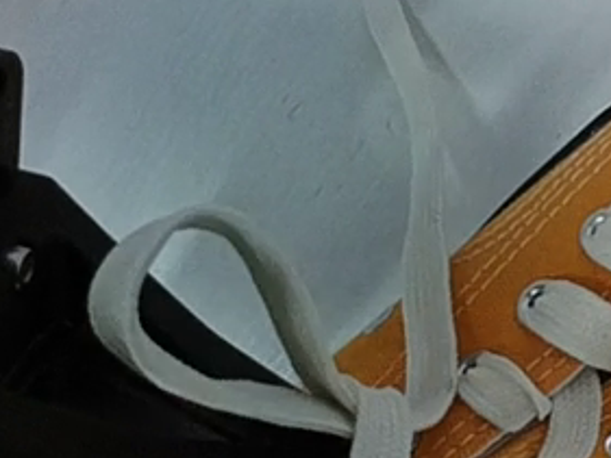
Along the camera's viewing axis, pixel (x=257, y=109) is 0.216 metres out.
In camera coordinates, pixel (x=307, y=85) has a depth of 0.209 metres.
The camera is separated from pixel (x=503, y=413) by 0.117 metres.
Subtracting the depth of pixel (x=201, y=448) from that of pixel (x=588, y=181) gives 0.029 metres.
